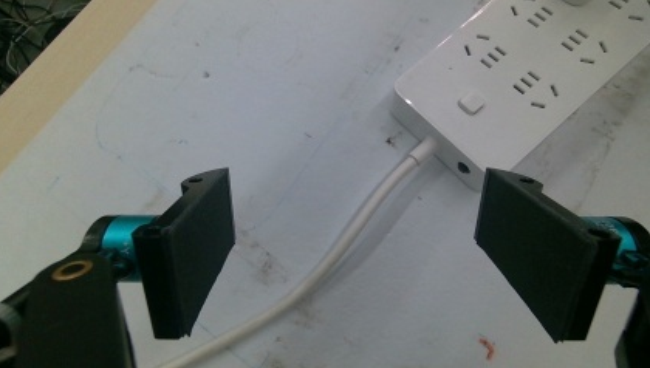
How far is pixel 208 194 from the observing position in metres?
0.092

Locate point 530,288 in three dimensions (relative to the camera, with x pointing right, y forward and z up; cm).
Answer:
(5.2, 8.5, -2.7)

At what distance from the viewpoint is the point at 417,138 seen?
22.9 centimetres

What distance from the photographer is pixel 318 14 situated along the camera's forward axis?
27.0 centimetres

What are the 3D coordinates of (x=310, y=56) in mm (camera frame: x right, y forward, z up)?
(-11, 259, 99)

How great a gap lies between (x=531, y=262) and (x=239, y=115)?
0.217 meters

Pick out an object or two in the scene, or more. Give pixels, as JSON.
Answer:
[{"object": "cable", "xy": [345, 246]}]

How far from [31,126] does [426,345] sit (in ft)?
1.192

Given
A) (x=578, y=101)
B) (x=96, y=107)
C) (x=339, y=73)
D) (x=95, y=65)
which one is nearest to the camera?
(x=578, y=101)

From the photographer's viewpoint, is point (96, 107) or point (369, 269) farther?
point (96, 107)

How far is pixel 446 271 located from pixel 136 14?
0.342 m

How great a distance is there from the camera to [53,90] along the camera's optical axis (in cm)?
30.4

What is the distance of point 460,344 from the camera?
0.191 meters

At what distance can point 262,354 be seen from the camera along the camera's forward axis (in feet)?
0.666

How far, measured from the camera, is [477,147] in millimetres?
192

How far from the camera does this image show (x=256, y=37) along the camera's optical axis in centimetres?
27.1

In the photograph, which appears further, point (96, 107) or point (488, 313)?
point (96, 107)

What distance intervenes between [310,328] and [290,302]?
0.020 m
